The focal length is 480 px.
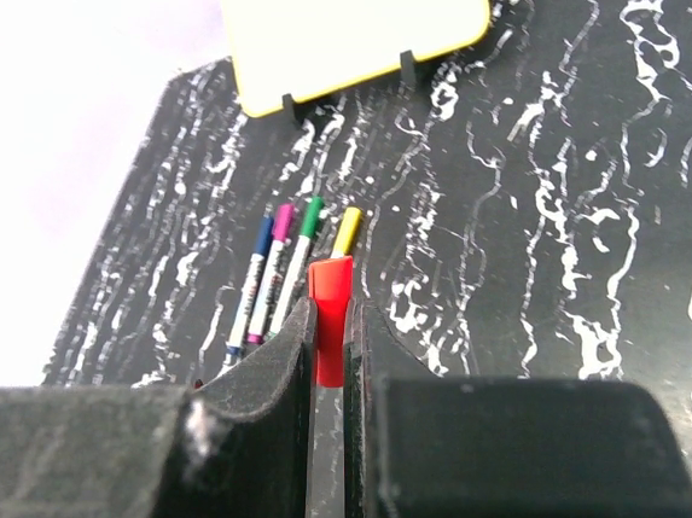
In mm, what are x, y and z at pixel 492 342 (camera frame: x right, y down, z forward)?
(96, 54, 309)

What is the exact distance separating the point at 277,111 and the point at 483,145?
0.294 m

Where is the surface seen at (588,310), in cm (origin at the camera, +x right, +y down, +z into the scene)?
(14.6, 3.1, 28.0)

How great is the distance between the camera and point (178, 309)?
21.13 inches

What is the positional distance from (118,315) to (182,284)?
4.86 inches

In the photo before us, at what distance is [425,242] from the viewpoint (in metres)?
0.372

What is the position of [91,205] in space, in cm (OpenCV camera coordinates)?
(-39.9, -8.4, 75.3)

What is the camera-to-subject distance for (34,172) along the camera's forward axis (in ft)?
2.279

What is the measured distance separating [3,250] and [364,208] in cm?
54.7

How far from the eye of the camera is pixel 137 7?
2.343 feet

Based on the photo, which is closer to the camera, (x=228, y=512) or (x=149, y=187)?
(x=228, y=512)

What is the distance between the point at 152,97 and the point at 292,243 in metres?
0.530

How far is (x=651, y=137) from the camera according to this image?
0.297 m

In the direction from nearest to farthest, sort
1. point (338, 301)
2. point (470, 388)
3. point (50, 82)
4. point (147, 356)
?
1. point (470, 388)
2. point (338, 301)
3. point (147, 356)
4. point (50, 82)

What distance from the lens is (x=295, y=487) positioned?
0.072m

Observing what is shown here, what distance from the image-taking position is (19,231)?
0.682 metres

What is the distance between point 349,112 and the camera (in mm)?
493

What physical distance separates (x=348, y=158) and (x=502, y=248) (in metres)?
0.196

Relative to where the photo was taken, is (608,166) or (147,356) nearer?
(608,166)

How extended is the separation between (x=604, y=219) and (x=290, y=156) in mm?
334

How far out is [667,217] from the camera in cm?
27.3

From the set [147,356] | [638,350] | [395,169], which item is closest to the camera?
[638,350]

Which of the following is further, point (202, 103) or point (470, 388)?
point (202, 103)
